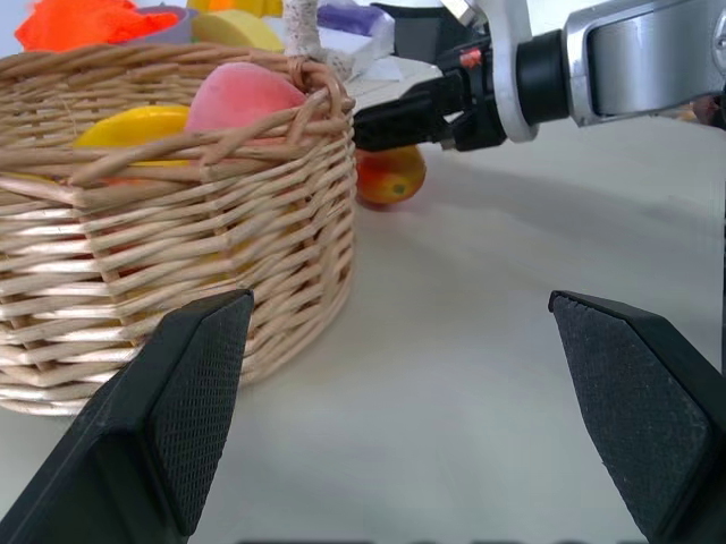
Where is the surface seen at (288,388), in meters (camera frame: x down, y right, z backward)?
(0.051, -0.032, -0.198)

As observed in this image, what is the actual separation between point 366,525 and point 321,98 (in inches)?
6.10

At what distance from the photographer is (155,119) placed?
0.25 meters

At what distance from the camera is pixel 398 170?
1.000 ft

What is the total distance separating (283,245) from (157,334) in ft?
0.33

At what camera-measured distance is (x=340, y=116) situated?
7.20 inches

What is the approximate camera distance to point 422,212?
1.076 ft

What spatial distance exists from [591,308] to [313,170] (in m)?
0.12

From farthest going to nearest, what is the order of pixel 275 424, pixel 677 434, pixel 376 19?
pixel 376 19 → pixel 275 424 → pixel 677 434

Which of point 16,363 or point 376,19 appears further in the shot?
point 376,19

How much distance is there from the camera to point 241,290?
0.338ft

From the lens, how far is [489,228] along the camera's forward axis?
0.32 metres

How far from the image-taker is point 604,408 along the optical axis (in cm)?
8.4

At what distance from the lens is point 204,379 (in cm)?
7.6

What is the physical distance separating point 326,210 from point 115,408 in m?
0.14

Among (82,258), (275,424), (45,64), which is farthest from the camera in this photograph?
(45,64)

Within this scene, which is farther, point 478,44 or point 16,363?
point 478,44

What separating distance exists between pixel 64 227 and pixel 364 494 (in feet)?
0.43

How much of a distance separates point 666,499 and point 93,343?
0.533ft

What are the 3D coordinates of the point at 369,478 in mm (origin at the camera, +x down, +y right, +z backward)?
(77, 2, -167)

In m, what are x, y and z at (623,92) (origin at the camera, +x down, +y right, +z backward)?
(-0.090, 0.130, -0.224)

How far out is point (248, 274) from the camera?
0.17 meters
